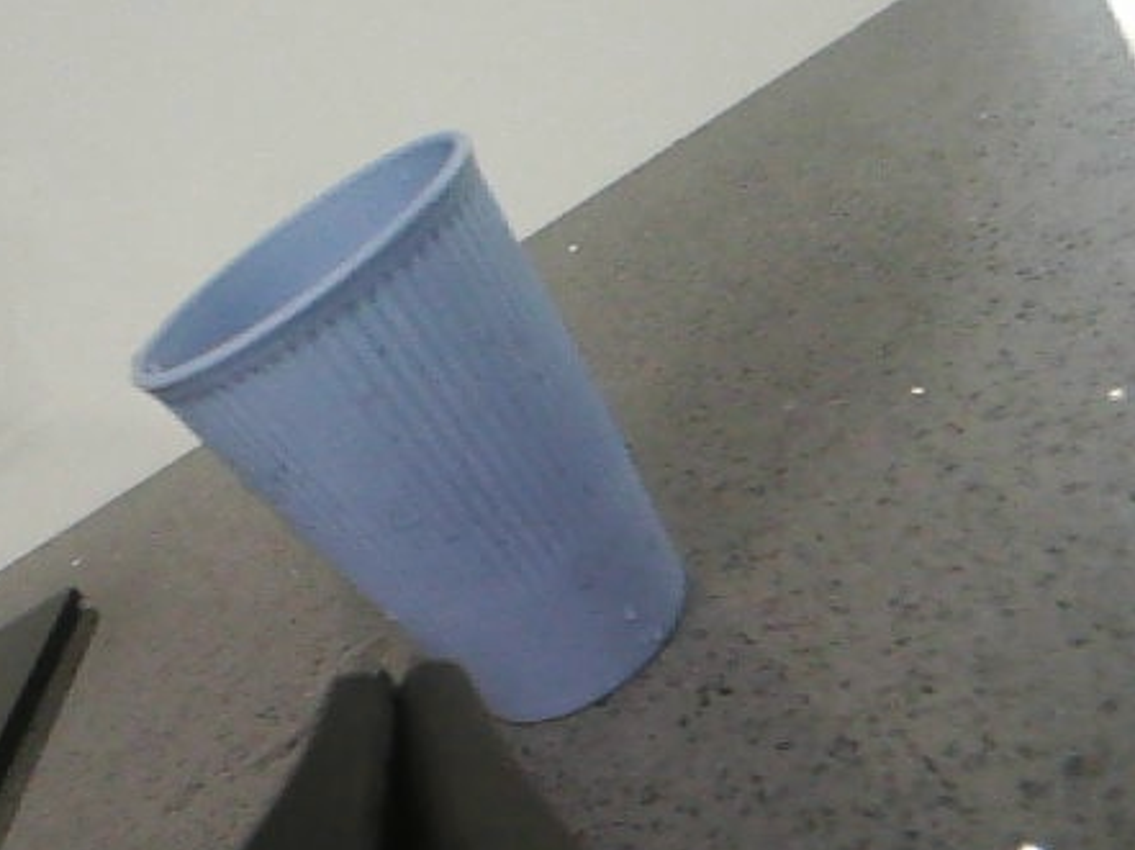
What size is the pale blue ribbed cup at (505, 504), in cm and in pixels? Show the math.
Actual size: about 12.6 cm
Opposite edges: (276, 229), (641, 667)
Size in the image = sqrt((641 - 276)^2 + (667 - 229)^2) = 570 px
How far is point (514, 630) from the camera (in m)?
0.243
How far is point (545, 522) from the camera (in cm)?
23.5
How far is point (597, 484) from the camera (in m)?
0.244
